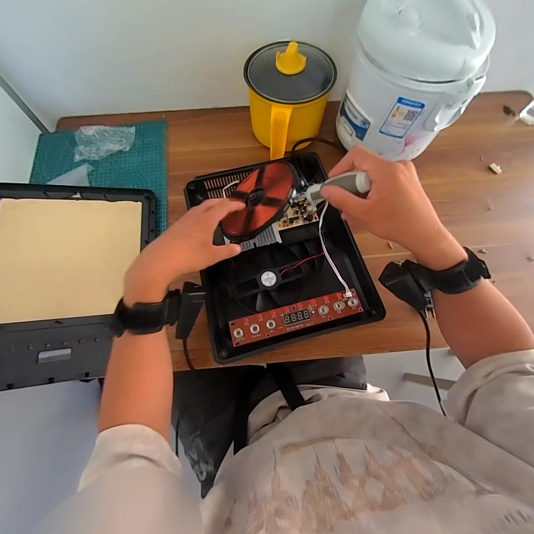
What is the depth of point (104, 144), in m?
0.491
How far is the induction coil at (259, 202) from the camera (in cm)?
39.8
